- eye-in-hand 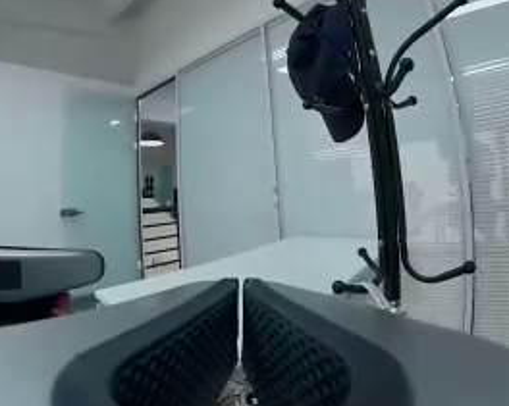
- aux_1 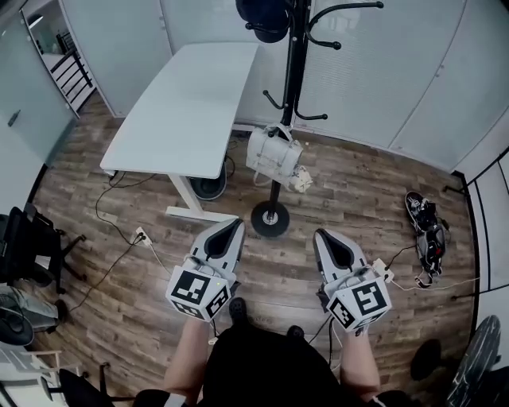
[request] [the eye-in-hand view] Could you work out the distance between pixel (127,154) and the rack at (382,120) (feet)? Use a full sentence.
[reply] Going straight from pixel (127,154) to the rack at (382,120) covers 9.5 ft.
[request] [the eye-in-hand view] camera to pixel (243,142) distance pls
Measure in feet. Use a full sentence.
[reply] The estimated depth of pixel (243,142) from the camera is 6.2 ft.
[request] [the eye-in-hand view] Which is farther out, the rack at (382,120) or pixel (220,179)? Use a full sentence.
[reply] Out of the rack at (382,120) and pixel (220,179), the one further from the camera is pixel (220,179).
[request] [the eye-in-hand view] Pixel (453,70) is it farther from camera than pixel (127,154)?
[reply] No.
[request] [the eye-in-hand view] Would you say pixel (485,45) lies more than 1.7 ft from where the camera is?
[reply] Yes.
